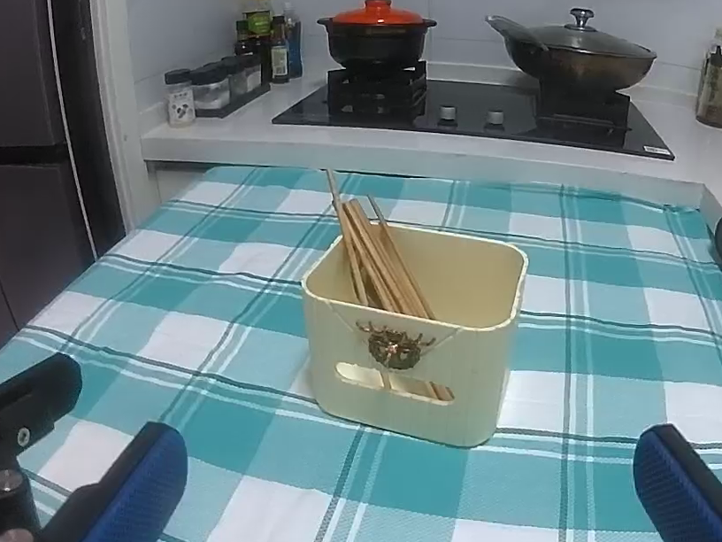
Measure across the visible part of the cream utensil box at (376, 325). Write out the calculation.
Physical size ≈ 15.4 cm
Endpoints: (303, 312), (510, 349)
Size in pixels = √((510 − 303)² + (349 − 312)²) = 210 px
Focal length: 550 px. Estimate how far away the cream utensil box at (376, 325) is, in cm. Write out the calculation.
Depth = focal length × physical size ÷ size in pixels = 550 × 15.4 ÷ 210 = 40.3 cm
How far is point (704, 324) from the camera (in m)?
0.560
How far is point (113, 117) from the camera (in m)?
0.864
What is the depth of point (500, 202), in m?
0.816
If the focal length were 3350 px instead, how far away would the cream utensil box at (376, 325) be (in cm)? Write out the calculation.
Depth = focal length × physical size ÷ size in pixels = 3350 × 15.4 ÷ 210 = 245.7 cm
